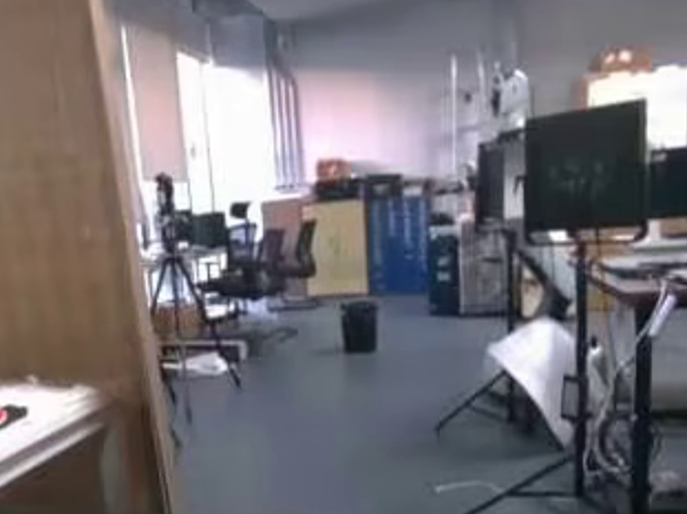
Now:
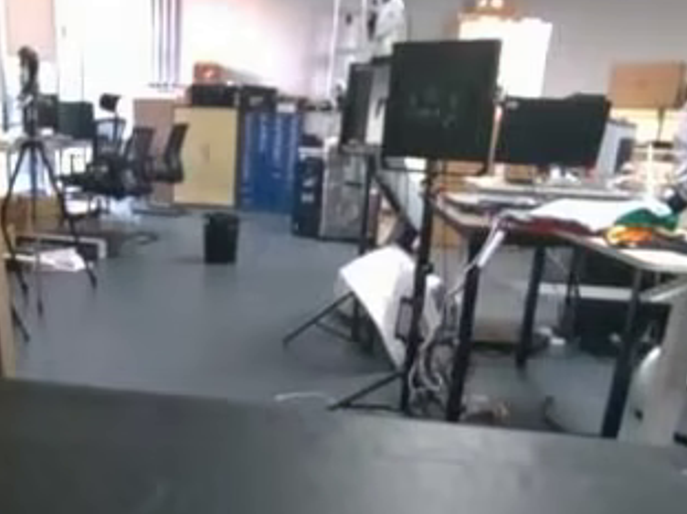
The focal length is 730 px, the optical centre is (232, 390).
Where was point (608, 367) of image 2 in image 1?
out of view
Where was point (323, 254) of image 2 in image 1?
[466, 331]
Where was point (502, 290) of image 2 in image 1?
[675, 351]
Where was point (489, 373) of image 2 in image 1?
[673, 445]
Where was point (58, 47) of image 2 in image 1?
[188, 167]
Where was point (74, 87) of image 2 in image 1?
[205, 200]
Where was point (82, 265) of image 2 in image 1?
[225, 368]
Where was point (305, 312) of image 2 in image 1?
[456, 395]
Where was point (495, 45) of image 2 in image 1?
[640, 106]
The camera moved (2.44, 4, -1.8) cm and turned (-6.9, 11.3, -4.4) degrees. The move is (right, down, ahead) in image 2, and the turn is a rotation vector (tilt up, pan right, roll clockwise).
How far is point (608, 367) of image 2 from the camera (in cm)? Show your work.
Same point in image 1: out of view, so can't triangulate
Depth by eye ≈ 324.7 cm
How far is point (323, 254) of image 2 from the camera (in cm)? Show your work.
Same point in image 1: (466, 331)
Lens distortion: small
With the camera's turn undone = (466, 331) rotated by (6.9, -11.3, 4.4) degrees = (324, 258)
Disparity in y = 258 − 254 = 4 px, too small to triangulate
Depth by eye ≈ 558.4 cm
